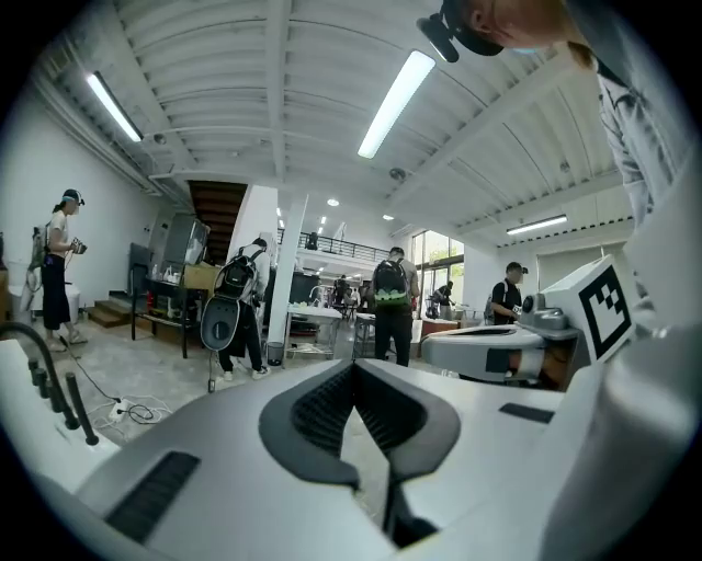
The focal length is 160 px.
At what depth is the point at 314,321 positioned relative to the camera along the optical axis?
2127 millimetres

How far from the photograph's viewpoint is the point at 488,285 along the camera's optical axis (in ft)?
12.634

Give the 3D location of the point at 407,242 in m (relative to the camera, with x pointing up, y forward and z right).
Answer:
(1.259, 5.415, 1.912)

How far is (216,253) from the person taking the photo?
11.295 ft

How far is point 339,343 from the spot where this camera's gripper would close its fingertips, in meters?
2.795

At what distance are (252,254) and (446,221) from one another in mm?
3659

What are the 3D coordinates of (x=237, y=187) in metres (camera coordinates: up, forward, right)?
(1.675, 2.451, -2.071)

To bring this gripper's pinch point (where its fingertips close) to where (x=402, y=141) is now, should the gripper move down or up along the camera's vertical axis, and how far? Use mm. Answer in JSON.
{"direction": "up", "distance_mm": 1678}

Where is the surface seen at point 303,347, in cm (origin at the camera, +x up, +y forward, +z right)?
(-93.9, 213.2, -65.6)

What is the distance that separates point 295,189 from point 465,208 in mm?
3019

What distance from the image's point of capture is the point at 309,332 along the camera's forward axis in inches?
99.21

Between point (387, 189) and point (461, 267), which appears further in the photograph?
point (461, 267)

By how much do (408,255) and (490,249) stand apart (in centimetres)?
256.3

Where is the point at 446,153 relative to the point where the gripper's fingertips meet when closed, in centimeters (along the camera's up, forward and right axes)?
(146.1, 132.9, 106.0)

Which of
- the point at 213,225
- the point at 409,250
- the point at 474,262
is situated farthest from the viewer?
the point at 409,250

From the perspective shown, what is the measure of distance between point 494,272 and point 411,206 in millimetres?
3110

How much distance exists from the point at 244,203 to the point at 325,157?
1.464 metres

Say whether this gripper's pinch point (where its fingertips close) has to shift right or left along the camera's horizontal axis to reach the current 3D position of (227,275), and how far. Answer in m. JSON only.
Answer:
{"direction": "left", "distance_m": 1.133}

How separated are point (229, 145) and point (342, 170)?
1722mm

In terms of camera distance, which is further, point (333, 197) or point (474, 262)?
point (474, 262)

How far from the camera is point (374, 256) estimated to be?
527.5cm

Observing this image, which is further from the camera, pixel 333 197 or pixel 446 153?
pixel 333 197

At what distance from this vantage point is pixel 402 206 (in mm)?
2906

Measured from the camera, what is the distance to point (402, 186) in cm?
235.7

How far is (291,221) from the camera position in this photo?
7.549 ft

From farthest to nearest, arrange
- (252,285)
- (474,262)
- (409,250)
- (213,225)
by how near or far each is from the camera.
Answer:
(409,250)
(474,262)
(213,225)
(252,285)

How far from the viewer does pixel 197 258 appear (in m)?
2.303
